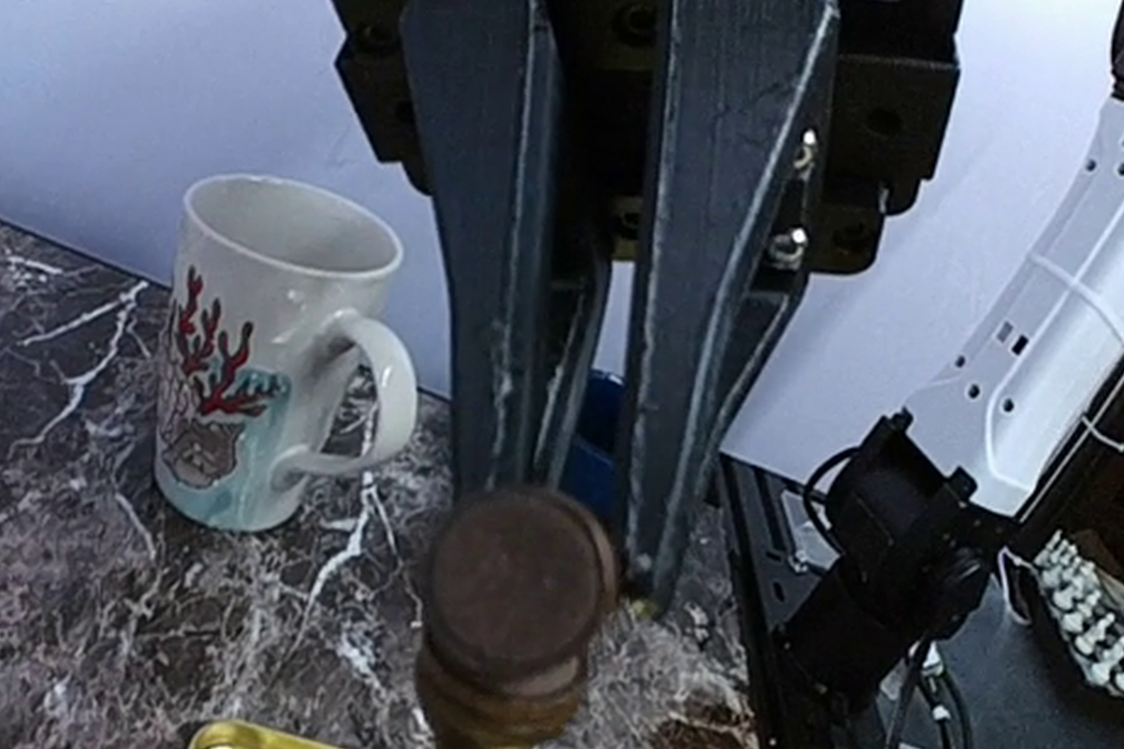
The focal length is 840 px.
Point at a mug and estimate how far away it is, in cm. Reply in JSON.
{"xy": [287, 270], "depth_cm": 28.6}
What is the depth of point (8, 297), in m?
0.43
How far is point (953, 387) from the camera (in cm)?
34.4
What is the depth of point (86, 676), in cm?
26.9
